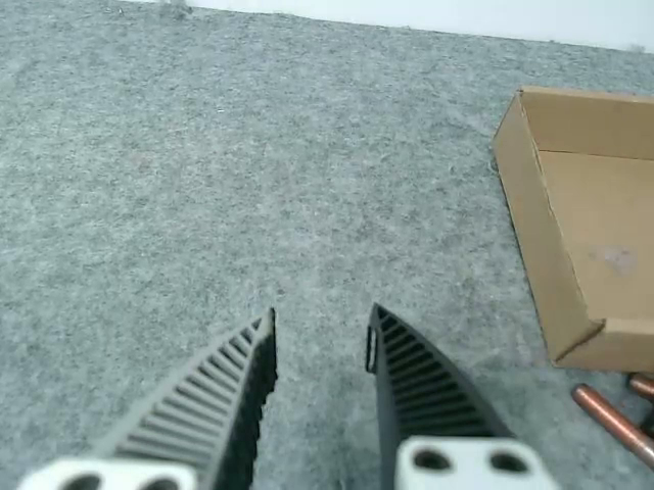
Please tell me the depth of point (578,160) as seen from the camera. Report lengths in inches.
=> Approx. 10.6 in.
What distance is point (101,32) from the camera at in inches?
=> Approx. 11.9 in.
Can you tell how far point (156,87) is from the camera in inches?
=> Approx. 10.8 in.
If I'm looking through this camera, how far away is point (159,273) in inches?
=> Approx. 8.1 in.
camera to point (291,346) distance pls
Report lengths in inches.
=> Approx. 7.4 in.
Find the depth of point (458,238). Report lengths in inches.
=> Approx. 8.7 in.
